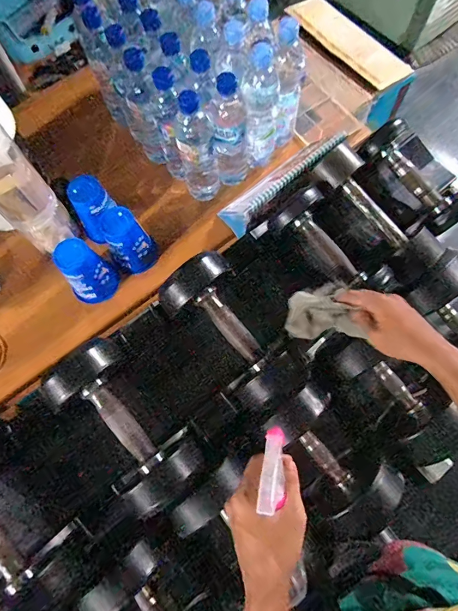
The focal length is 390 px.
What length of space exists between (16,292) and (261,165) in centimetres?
54.2

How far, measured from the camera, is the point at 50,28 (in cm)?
134.1

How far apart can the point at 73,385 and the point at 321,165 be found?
0.512m

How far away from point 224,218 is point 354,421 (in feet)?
1.612

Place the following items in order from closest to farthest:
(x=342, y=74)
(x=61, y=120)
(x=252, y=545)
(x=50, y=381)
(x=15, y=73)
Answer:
(x=252, y=545) → (x=50, y=381) → (x=61, y=120) → (x=342, y=74) → (x=15, y=73)

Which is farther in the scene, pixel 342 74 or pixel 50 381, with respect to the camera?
pixel 342 74

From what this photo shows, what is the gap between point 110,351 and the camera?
22.54 inches

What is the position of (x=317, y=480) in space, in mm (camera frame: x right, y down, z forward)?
(170, 335, 748)

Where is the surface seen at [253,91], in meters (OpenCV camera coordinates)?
(0.040, -0.348, 0.637)

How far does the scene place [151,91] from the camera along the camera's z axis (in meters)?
0.655

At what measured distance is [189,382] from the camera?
2.027 ft

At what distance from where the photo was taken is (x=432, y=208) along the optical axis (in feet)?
2.208

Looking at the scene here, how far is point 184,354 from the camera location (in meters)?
0.629

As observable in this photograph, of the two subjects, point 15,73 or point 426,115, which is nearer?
point 15,73

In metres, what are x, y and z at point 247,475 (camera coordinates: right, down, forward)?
(0.019, 0.173, 0.397)

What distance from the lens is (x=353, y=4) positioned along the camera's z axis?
1857 mm

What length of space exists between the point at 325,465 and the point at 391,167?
0.568 m

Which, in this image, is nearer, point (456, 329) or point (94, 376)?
point (94, 376)

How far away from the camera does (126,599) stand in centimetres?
67.4

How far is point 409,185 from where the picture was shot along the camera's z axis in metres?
0.680

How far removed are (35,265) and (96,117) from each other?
1.114 feet

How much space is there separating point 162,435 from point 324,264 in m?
0.370

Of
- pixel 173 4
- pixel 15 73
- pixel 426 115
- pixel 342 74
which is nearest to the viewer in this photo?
pixel 173 4
